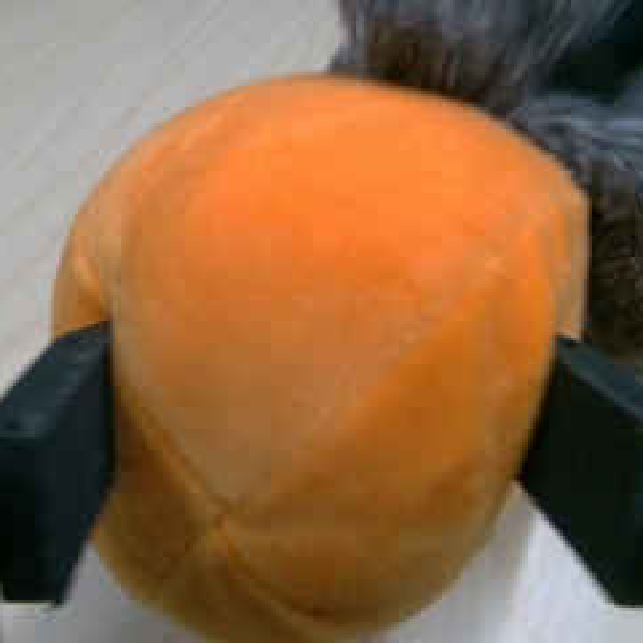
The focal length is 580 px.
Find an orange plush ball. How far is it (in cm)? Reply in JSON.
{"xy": [325, 258], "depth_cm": 7.7}
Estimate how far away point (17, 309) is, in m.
0.243
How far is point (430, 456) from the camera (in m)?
0.077
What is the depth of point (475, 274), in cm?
7.6
